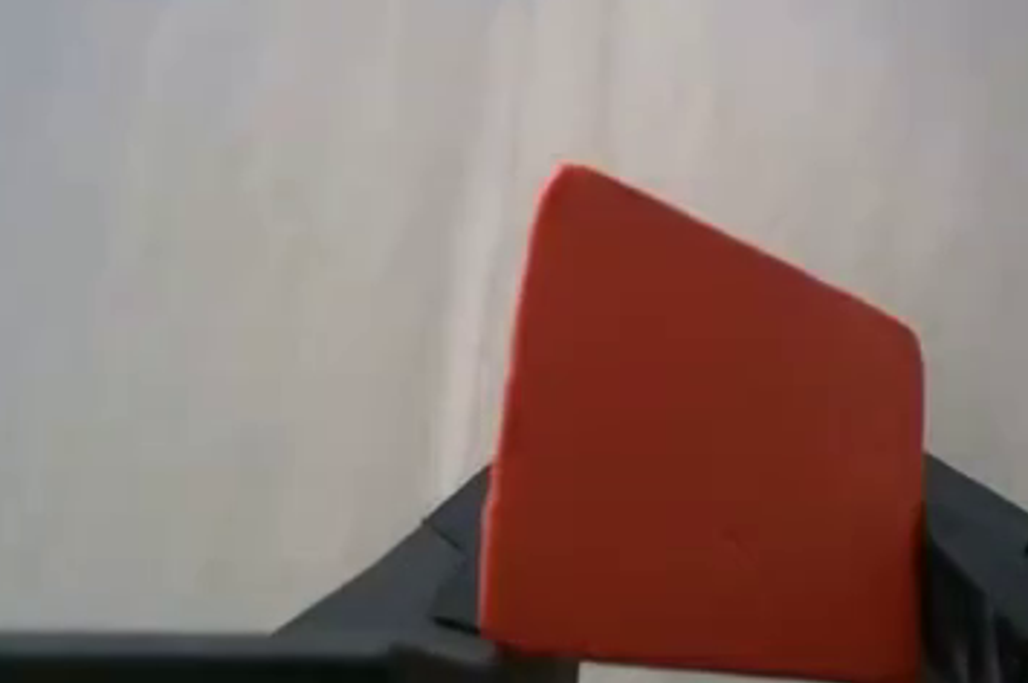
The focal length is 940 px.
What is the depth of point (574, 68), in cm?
22.7
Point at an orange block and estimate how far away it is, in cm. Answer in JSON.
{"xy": [705, 478], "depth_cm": 6.5}
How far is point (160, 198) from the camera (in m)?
0.241
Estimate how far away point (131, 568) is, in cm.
22.7
